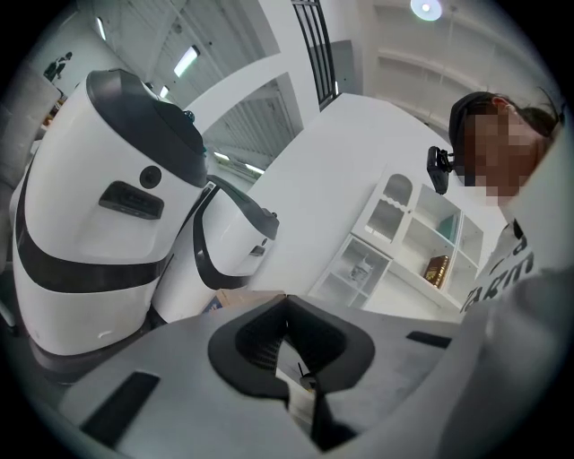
Please report the distance between the lens and the surface at (273,105). In inches, please. Leave out the unit. Answer: 67.4
Compute the depth of the surface at (240,226) in camera coordinates. In inches, please. Leave out the unit. Answer: 25.1
Length of the straight line joining the surface at (303,234) and the surface at (273,105)? In inches, please. Leave out the unit. Answer: 84.6
